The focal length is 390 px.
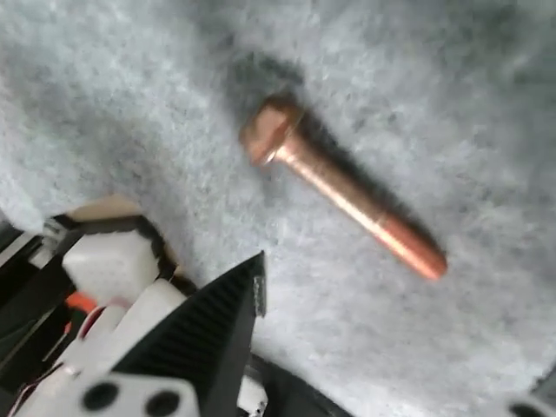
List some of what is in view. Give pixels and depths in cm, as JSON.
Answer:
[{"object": "copper bolt", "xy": [339, 187], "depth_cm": 11.3}]

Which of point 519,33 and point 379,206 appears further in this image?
point 379,206

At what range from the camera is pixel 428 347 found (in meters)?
0.159

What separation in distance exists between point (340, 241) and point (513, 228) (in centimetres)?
5.2

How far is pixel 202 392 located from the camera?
8.0 centimetres

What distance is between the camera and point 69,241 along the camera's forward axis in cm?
22.1

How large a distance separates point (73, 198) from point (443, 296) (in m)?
0.166

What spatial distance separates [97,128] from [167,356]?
9.7cm

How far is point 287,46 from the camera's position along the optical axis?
0.098m

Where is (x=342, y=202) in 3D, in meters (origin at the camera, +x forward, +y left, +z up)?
(0.115, -0.019, 0.001)

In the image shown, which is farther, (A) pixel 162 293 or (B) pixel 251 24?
(A) pixel 162 293

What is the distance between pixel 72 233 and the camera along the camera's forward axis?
0.214 m

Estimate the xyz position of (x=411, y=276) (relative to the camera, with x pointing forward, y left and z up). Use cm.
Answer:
(13.6, -4.6, -2.4)

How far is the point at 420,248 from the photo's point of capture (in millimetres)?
119

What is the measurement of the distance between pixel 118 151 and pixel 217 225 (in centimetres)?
4.8

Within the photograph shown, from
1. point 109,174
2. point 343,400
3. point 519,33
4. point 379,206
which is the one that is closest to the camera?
point 519,33

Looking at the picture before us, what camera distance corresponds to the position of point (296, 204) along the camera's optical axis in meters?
0.132

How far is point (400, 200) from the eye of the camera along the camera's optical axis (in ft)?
0.381
